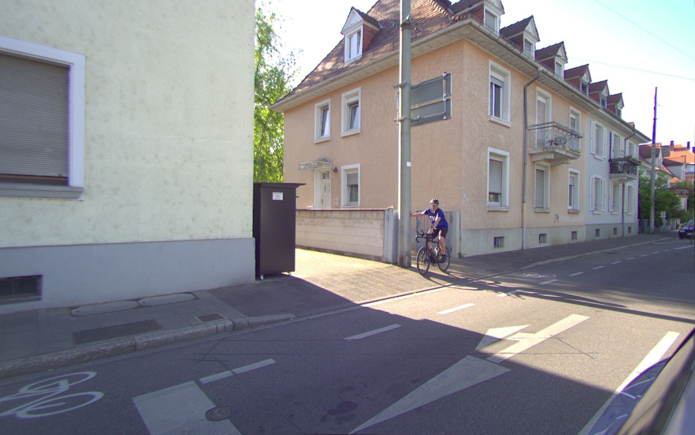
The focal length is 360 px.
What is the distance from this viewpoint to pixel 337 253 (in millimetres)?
11443

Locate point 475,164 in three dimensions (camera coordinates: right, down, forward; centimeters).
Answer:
(468, -167, 1264)

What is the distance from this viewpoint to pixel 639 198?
27971 mm

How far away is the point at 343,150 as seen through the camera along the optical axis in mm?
16841

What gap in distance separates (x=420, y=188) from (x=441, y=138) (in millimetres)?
1912

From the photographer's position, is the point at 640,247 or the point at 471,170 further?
the point at 640,247

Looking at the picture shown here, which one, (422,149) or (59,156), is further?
(422,149)

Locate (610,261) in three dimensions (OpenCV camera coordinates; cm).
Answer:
(892, 155, 1197)

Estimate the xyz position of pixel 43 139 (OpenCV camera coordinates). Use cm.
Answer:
(-438, -104, 526)

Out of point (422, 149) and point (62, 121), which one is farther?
point (422, 149)

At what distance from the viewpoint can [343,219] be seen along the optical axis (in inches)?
452

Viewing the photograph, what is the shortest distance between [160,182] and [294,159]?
1420 centimetres

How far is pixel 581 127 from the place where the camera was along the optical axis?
772 inches

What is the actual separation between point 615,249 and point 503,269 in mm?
9887

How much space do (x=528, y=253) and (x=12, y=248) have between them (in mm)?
13700

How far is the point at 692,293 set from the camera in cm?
714

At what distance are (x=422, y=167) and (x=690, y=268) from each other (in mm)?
8413

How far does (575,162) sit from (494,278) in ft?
45.8

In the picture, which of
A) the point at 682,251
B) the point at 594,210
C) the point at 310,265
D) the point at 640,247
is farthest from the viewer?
the point at 594,210

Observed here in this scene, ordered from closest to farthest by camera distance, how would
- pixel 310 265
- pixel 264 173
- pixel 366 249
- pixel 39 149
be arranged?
pixel 39 149 → pixel 310 265 → pixel 366 249 → pixel 264 173

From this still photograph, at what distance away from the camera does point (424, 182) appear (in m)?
13.3

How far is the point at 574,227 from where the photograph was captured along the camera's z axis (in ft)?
61.7

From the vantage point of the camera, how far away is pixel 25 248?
16.3 feet
